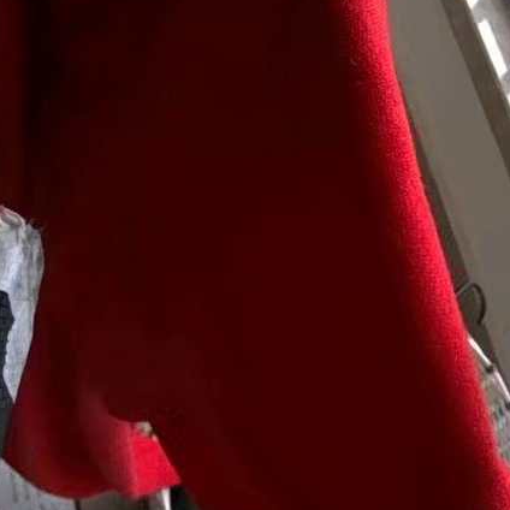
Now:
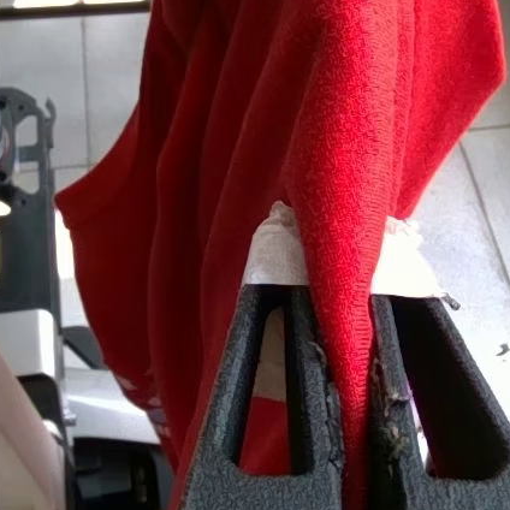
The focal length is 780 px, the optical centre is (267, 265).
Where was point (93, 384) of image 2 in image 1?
out of view
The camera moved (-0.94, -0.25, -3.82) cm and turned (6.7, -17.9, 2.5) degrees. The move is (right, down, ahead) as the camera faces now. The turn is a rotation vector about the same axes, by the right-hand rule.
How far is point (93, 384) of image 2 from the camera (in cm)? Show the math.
In image 1: out of view, so can't triangulate
Depth ≈ 79.1 cm
